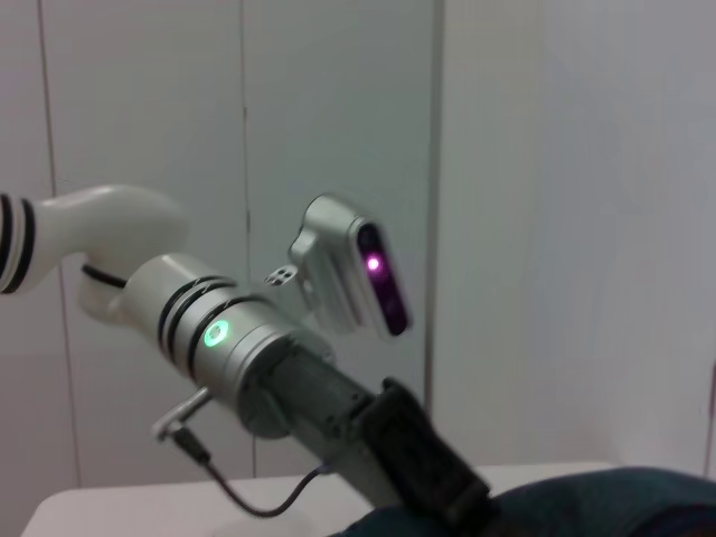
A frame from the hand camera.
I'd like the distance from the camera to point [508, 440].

0.988 m

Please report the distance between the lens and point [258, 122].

1.310 m

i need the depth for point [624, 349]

0.667 m

